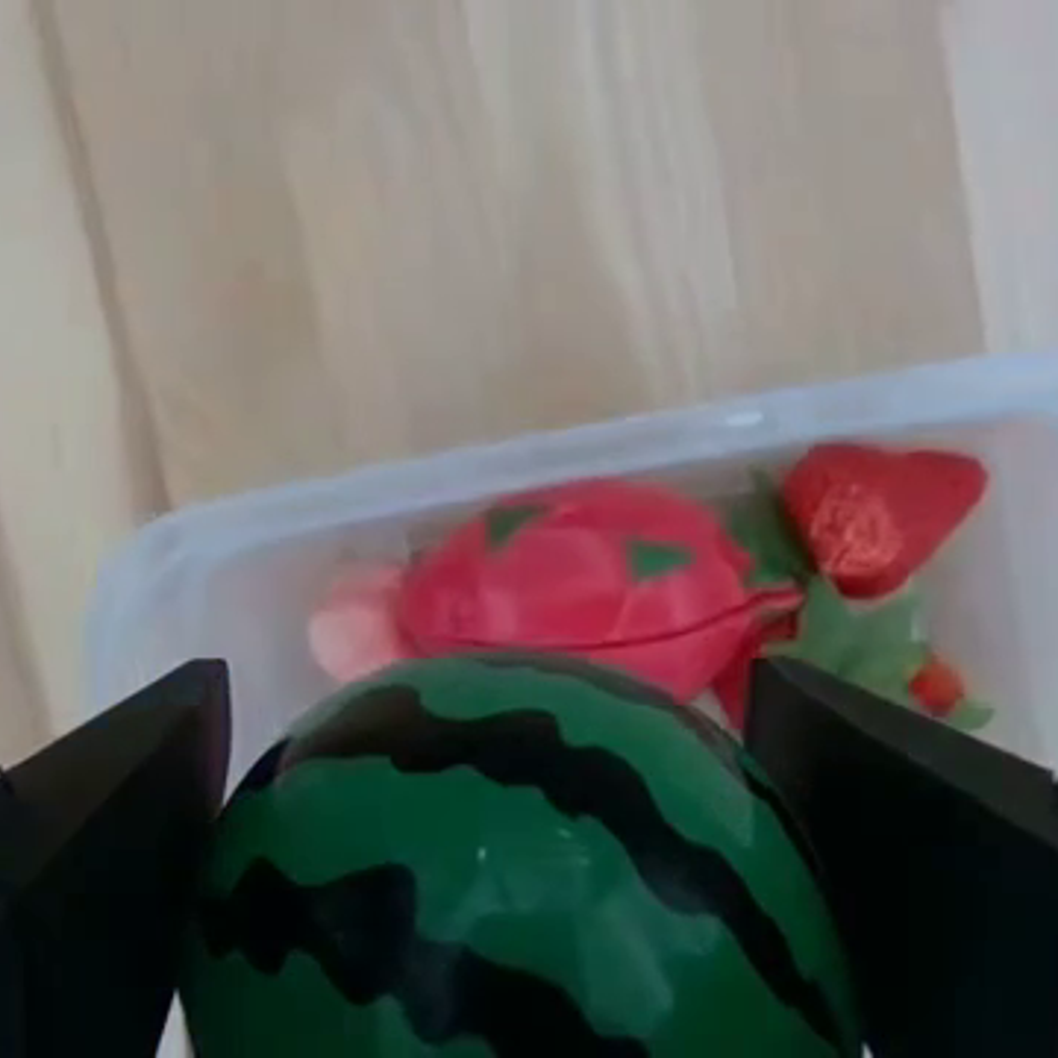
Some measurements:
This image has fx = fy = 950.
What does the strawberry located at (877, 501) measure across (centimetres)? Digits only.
3.0
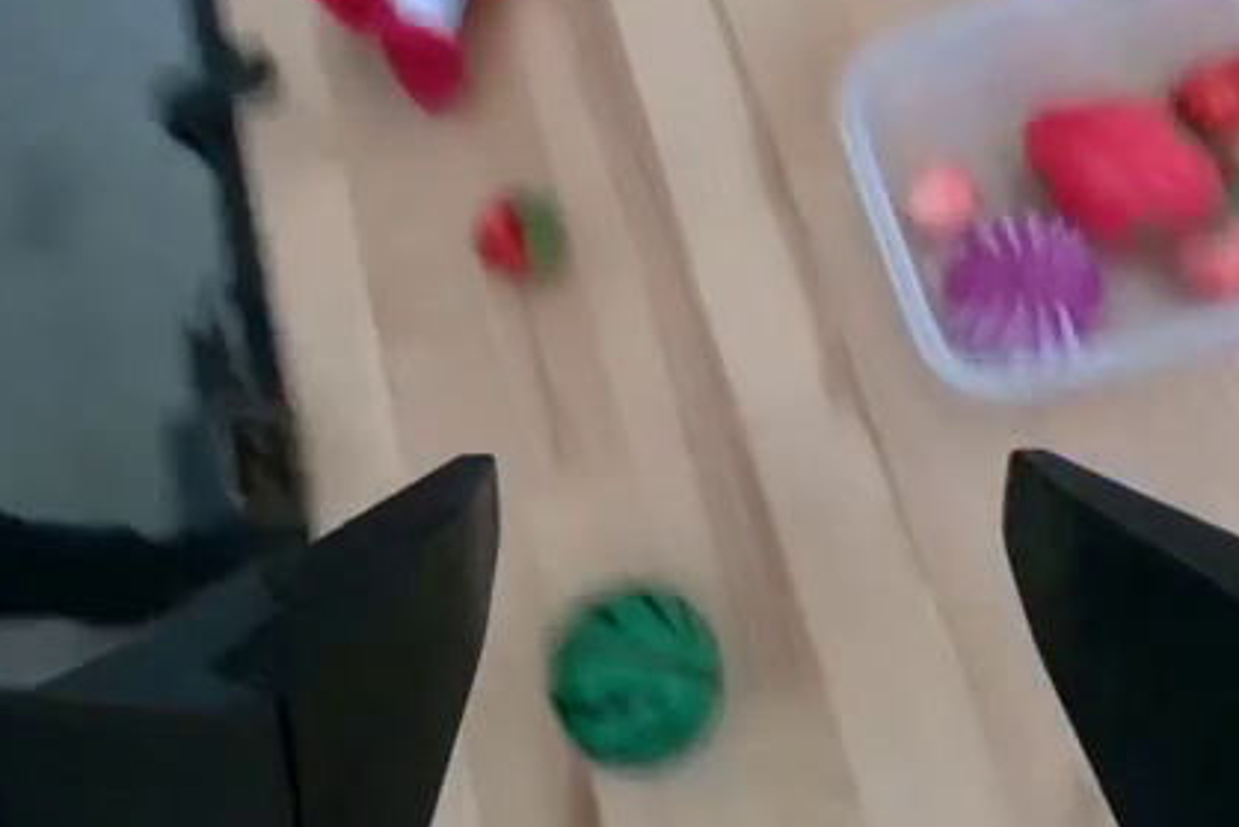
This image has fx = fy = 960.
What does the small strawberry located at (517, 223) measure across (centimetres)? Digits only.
3.6
